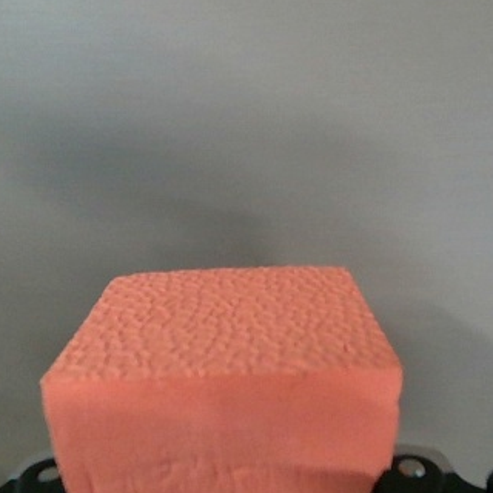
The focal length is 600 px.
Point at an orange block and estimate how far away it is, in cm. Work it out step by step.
Pixel: (222, 401)
Endpoints: (46, 414), (396, 414)
Size in pixels = 396 - 46 = 350 px
Actual size ≈ 6.0 cm
Distance = focal length * actual size / size in pixels = 600 * 6.0 / 350 = 10.3 cm
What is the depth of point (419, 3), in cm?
20.9
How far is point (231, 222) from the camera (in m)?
0.221
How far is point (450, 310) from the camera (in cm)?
20.7
